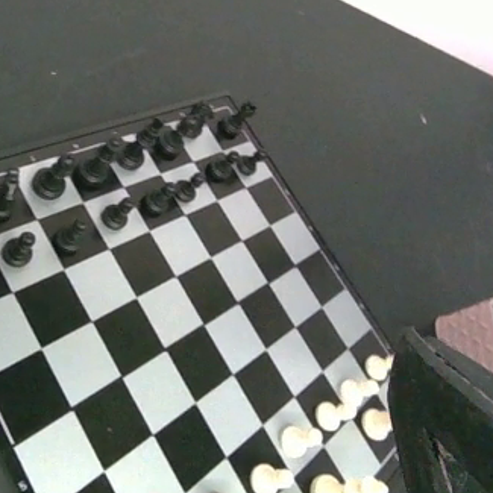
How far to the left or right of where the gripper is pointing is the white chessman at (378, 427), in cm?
Just about 12.9 centimeters to the right.
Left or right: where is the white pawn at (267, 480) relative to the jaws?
I'd say right.
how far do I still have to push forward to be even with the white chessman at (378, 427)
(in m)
About 0.187 meters, forward only.
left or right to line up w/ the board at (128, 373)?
Looks like left.
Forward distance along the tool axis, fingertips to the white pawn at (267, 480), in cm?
13.5 centimeters or so.
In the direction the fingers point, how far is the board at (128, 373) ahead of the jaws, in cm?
15.9 centimeters more.
